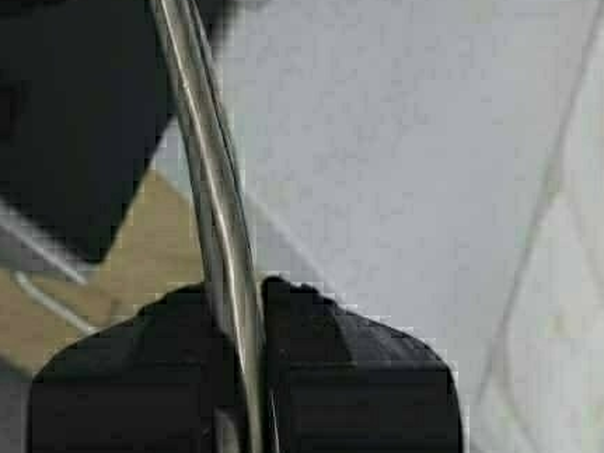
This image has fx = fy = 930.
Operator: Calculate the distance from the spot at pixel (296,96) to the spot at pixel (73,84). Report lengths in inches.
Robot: 4.7 in or so.
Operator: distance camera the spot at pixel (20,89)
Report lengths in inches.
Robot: Close to 10.2 in.
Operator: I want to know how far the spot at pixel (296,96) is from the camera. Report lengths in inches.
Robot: Close to 14.8 in.
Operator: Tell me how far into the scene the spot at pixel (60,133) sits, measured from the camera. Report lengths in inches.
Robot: 10.8 in from the camera.
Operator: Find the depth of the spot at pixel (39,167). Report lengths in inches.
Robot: Approximately 10.6 in.
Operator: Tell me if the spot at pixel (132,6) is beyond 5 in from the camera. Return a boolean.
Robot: True
